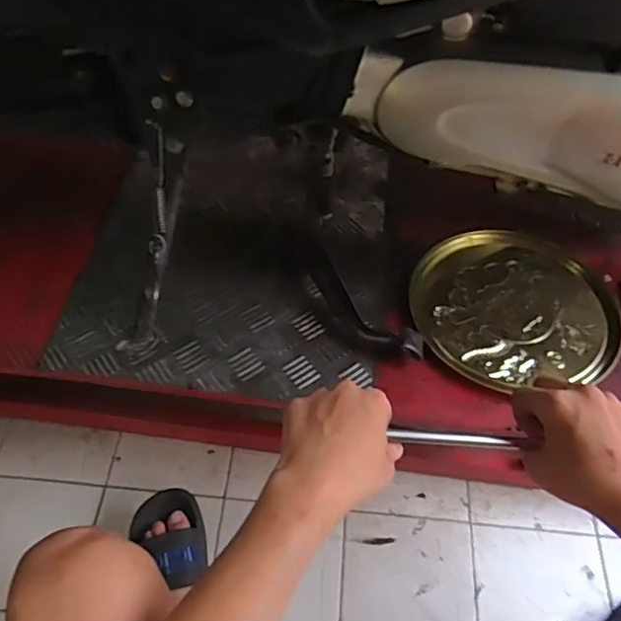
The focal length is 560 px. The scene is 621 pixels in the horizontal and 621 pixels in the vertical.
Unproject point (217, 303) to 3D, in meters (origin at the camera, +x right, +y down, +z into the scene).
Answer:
(-0.121, -0.008, 0.732)

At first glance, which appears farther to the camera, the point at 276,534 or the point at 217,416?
the point at 217,416

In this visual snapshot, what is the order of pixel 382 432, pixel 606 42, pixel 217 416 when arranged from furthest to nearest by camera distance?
1. pixel 217 416
2. pixel 606 42
3. pixel 382 432

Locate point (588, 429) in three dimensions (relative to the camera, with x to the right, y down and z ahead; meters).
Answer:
(0.206, 0.089, 0.420)

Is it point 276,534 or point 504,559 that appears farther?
point 504,559

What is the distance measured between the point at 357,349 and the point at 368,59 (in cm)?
33.4

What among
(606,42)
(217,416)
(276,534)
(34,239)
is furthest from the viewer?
(217,416)

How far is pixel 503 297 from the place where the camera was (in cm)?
75.1

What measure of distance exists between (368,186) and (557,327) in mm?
359

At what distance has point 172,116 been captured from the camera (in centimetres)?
51.3

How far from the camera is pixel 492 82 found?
50.0 centimetres

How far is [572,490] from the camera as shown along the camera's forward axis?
419 mm

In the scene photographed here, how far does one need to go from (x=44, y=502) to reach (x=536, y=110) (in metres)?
0.867

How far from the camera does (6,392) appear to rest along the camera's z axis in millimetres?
990

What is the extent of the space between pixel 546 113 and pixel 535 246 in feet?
1.062

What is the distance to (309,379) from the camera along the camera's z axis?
66.4 cm

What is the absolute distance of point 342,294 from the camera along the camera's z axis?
0.698 m

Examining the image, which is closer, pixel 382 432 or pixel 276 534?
pixel 276 534

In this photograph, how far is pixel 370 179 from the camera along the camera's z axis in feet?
2.985

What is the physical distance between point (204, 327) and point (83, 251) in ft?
0.715

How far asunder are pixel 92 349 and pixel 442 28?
51.1cm

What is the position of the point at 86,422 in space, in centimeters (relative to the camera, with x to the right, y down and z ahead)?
(-39.3, 19.6, 96.5)

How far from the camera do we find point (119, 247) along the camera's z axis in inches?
30.13
